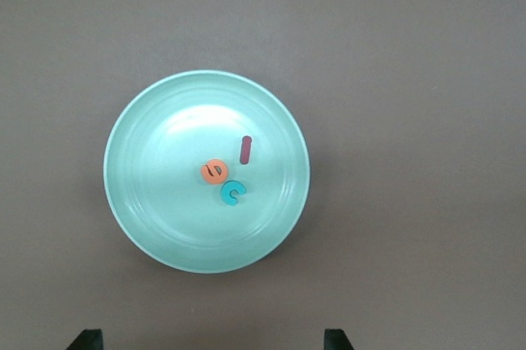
Prompt: How far is the green plate seen at column 135, row 222 from the tool's pointing line, up or down, in the wrist camera image, in mm?
Response: Up 17 millimeters.

